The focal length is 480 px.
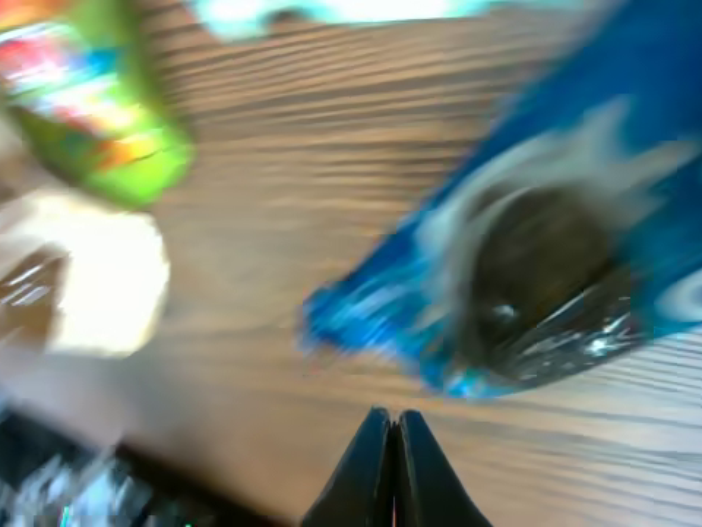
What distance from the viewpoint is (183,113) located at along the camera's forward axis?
0.17m

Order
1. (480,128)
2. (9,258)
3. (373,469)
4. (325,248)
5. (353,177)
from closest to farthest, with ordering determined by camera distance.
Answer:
(373,469)
(480,128)
(353,177)
(325,248)
(9,258)

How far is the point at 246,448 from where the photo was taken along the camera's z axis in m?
0.31

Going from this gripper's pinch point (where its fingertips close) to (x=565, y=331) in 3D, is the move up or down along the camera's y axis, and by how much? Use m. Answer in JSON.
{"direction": "up", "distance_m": 0.023}

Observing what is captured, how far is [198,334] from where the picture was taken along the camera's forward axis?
25.4 centimetres

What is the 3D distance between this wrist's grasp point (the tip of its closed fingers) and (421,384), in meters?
0.08

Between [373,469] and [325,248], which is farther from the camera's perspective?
[325,248]

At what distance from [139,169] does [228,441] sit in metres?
0.21

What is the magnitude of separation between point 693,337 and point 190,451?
1.181 feet

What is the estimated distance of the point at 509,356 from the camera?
8.6cm

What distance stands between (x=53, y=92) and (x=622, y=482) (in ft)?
0.69

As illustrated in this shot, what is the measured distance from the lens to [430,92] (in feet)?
0.36

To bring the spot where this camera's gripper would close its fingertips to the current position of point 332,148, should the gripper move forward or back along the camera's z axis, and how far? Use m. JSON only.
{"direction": "forward", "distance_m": 0.042}

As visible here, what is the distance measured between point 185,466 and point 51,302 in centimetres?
22.5

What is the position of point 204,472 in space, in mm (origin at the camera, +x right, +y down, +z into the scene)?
(-116, 166, 388)

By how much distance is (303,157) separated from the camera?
5.72 inches

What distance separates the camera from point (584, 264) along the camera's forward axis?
0.07m

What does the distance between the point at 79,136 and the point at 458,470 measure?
0.609 ft

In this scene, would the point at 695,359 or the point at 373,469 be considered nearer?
the point at 373,469

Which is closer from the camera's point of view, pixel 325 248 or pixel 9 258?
pixel 325 248

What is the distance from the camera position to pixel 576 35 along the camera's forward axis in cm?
8.8

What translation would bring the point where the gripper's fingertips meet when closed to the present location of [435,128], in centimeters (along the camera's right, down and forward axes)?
(1.3, -6.8, 2.1)

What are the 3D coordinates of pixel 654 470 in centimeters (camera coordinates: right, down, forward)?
(9.1, 6.2, 13.4)

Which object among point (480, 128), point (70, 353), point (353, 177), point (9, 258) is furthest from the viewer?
point (70, 353)

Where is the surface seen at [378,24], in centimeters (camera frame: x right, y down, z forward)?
(0.7, -5.6, 11.0)

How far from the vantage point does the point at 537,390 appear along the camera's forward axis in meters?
0.14

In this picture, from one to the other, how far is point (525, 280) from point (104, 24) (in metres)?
0.13
